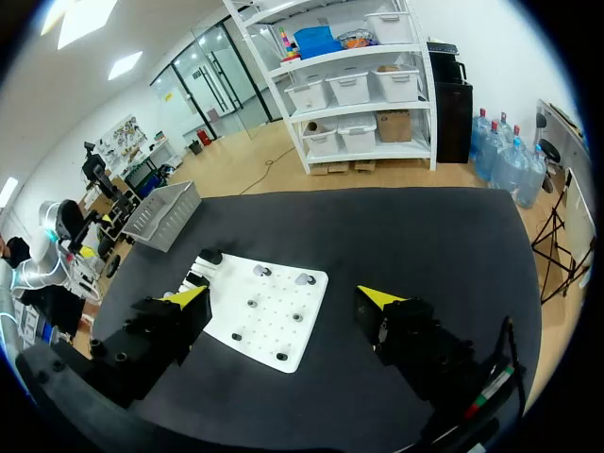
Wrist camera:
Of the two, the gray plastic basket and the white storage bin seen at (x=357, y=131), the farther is the white storage bin.
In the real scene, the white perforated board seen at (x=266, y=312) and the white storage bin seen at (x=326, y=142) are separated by 59.8in, point to point.
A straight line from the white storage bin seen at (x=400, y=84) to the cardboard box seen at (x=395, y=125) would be 17.1in long.
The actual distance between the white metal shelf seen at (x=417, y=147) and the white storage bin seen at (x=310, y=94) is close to 36.8in.
